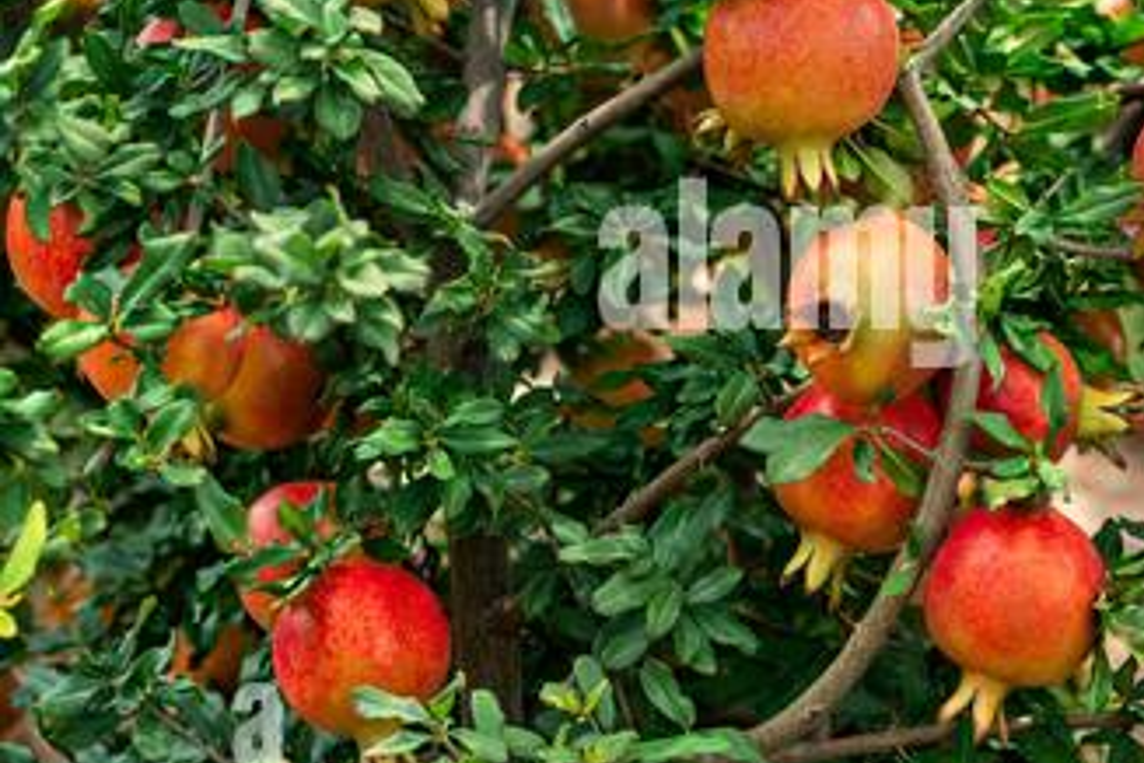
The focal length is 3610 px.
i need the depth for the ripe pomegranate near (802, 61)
1.52 meters
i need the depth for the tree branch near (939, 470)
1.53 meters
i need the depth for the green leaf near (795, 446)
1.52 meters
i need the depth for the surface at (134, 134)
1.54 meters
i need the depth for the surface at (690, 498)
1.65 meters
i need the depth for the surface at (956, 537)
1.53 meters
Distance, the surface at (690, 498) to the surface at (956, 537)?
0.17 meters
